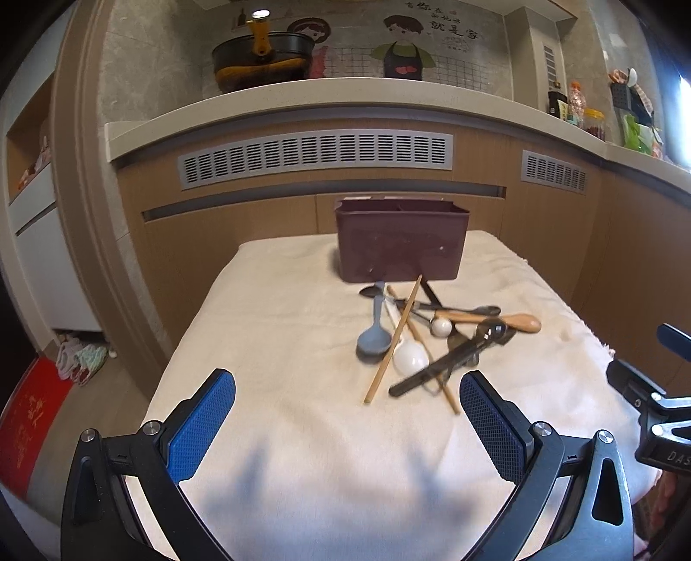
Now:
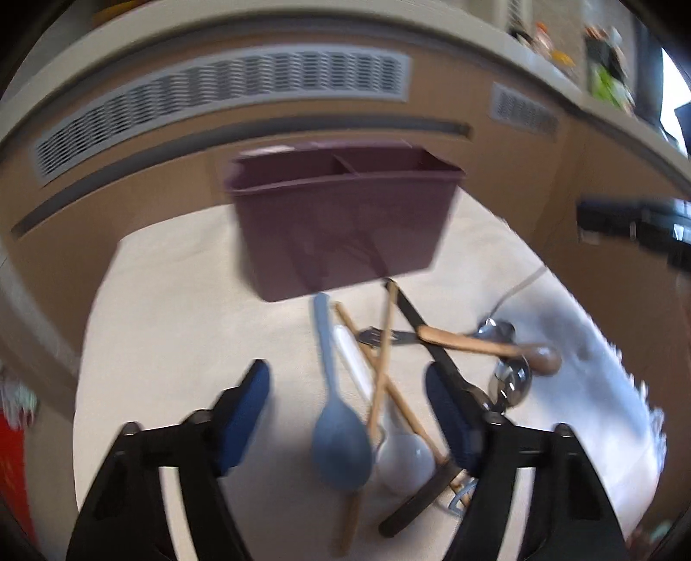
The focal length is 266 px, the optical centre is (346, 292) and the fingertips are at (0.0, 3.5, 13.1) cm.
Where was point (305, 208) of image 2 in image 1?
[376, 228]
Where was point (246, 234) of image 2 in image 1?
[340, 242]
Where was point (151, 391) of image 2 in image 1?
[263, 313]
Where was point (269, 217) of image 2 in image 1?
[355, 231]
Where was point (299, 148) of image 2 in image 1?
[374, 198]
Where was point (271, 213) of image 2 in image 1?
[356, 226]
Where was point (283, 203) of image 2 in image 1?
[363, 221]
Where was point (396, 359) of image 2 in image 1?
[417, 313]
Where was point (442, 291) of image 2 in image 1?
[458, 291]
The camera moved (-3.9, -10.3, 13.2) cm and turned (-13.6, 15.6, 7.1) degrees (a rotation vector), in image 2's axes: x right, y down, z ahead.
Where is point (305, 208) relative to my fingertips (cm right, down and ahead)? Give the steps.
Match in image 1: (376, 228)
Lens distortion: small
With the camera's turn undone = (376, 228) rotated by (13.6, -15.6, -7.1) degrees = (289, 155)
Shift in y = 155 − 208 = -53 px
Pixels from centre = 155 − 292 = -137 px
Depth = (focal length × move down − pixels from centre × move ahead) / shift = (266 × (-10.3) − (-137) × 13.2) / (-53) = (-2739.8 − (-1808.4)) / (-53) = -931.4 / (-53) = 17.6 cm
Right of the camera ≈ -2.8 cm
Down from the camera ≈ -5.7 cm
From the fingertips = (right, down, depth) − fingertips = (-2.8, -5.7, 17.6) − (0.0, 3.5, 13.1) = (-2.8, -9.2, 4.5) cm
Between the fingers? no
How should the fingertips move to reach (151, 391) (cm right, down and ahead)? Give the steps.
Match in image 1: (263, 313)
Lens distortion: too large to triangulate
Depth by eye ≈ 15.3 cm
Right of the camera ≈ -14.9 cm
Down from the camera ≈ 7.6 cm
From the fingertips = (right, down, depth) − fingertips = (-14.9, 7.6, 15.3) − (0.0, 3.5, 13.1) = (-14.9, 4.1, 2.2) cm
Between the fingers? no
